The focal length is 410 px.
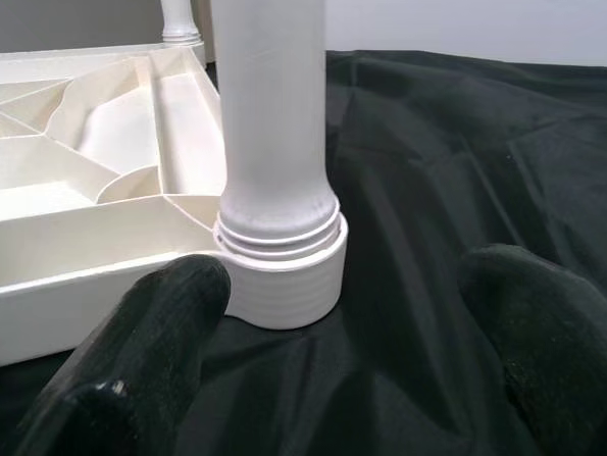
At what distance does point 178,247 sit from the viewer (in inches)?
7.16

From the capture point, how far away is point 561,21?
46.3cm

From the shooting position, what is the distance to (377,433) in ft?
0.430

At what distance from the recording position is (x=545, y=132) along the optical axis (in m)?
0.312

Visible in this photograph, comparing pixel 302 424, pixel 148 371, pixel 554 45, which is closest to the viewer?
pixel 148 371

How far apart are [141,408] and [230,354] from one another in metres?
0.102

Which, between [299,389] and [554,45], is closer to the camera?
[299,389]

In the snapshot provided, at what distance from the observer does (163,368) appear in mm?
68

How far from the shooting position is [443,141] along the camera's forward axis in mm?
314

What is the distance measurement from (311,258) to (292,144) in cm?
4.4

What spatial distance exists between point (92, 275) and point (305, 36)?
10.6 centimetres

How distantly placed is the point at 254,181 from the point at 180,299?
0.079m

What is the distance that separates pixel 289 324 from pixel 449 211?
0.391 feet

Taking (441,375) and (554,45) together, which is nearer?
(441,375)

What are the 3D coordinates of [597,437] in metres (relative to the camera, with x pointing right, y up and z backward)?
(0.043, -0.030, -0.060)

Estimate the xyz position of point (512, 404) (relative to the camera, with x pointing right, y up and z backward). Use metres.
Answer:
(0.055, -0.047, -0.109)

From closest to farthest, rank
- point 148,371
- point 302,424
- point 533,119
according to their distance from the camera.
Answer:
point 148,371 < point 302,424 < point 533,119

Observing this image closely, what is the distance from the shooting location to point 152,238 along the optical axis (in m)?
0.177

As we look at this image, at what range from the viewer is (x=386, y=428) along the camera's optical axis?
132mm

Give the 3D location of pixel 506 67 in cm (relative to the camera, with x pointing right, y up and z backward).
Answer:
(24.0, 18.9, -48.1)

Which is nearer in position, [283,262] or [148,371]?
[148,371]

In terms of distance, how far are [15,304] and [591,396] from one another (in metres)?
0.158

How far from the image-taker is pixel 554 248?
199 mm
